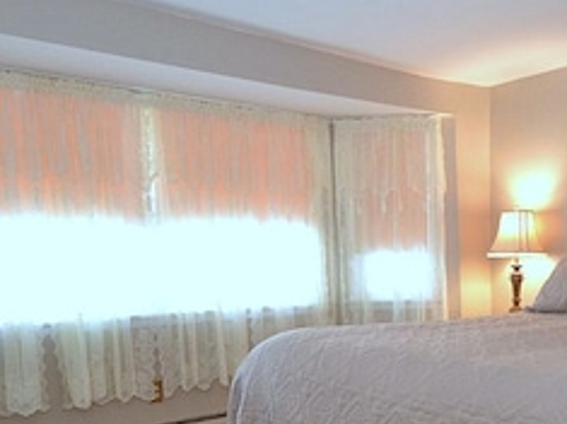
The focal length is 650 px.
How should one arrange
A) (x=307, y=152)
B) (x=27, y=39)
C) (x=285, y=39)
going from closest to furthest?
(x=27, y=39)
(x=285, y=39)
(x=307, y=152)

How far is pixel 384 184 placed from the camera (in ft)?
14.1

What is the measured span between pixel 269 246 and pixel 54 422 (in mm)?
1476

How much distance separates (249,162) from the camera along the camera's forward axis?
4.10 metres

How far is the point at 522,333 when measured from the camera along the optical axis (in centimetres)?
230

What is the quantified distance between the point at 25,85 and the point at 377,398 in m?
2.44

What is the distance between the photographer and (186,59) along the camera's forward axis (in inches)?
133

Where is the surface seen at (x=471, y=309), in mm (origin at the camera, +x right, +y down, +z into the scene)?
(1297, 665, 4280)

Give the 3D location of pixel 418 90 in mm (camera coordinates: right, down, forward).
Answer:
(871, -745, 4146)

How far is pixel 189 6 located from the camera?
10.7 feet

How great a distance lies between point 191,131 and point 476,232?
1.91 metres

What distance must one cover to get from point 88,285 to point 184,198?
687mm

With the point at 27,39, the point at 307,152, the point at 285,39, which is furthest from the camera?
the point at 307,152

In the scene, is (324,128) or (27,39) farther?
(324,128)

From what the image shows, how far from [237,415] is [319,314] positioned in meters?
1.81

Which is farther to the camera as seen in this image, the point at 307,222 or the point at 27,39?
the point at 307,222

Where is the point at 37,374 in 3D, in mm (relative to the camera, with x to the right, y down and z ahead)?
(-1115, 799, 3364)

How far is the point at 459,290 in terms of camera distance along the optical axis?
4228 mm

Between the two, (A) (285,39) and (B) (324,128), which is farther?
(B) (324,128)

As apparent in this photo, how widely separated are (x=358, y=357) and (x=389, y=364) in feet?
0.50

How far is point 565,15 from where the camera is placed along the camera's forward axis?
121 inches

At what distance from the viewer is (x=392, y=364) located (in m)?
1.93

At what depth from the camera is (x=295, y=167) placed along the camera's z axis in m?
4.26
